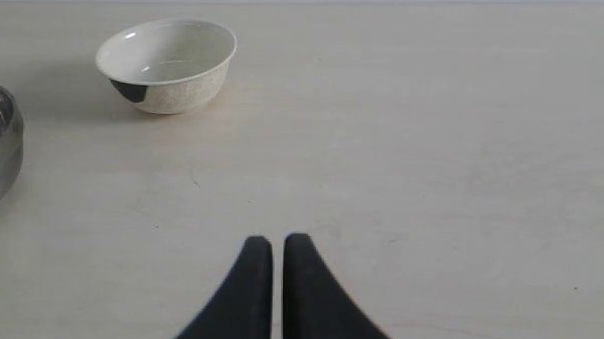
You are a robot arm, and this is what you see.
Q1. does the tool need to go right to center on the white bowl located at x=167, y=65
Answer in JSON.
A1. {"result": false}

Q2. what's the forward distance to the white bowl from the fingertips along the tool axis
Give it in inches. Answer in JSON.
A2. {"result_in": 15.6}

